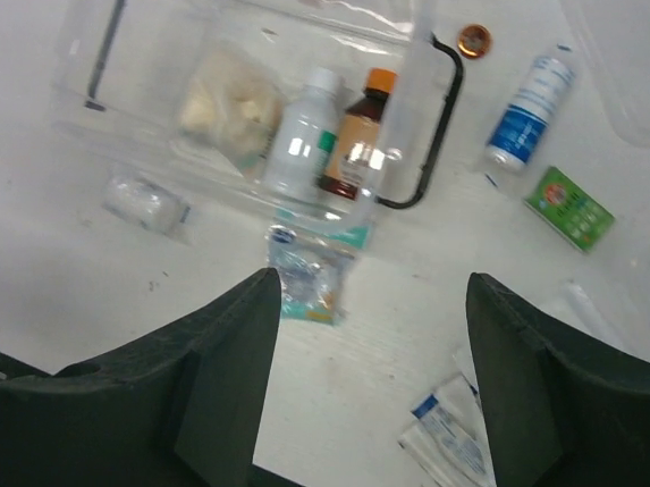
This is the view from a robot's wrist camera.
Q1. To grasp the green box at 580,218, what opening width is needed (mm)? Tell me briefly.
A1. Something like 34 millimeters.

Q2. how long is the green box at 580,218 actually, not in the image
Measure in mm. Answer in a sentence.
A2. I'd put the green box at 580,218 at 58 millimeters.

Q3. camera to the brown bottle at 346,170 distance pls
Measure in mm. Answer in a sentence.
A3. It's roughly 355 millimeters from the lens.

